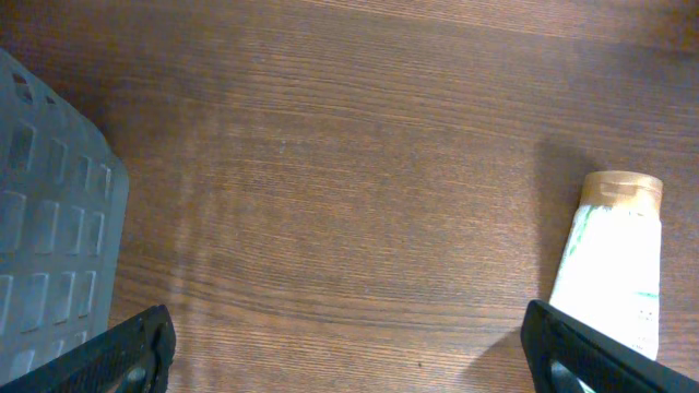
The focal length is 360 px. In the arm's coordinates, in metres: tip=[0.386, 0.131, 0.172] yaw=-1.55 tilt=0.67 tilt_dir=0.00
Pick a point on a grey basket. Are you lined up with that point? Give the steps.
Grey basket: at (63, 179)
Where the gripper would land if lowered straight down: (344, 290)
Gap right in the picture ≈ -0.162 m
Gap up in the picture ≈ 0.064 m
Picture right, in the arm's axes = (cos(yaw), sin(yaw)) = (cos(-1.55), sin(-1.55)) = (0.021, -1.000)
Picture up, in the arm's axes = (-sin(yaw), cos(yaw)) = (1.000, 0.021)
Move = gap right · picture right + gap up · picture up = -0.162 · (0.021, -1.000) + 0.064 · (1.000, 0.021) = (0.061, 0.163) m
Goal = tip + move = (0.386, 0.131) + (0.061, 0.163) = (0.447, 0.294) m
Length of the move = √(0.061² + 0.163²) = 0.174 m
Lined up (within 0.02 m)? 0.174 ≥ 0.02, so no
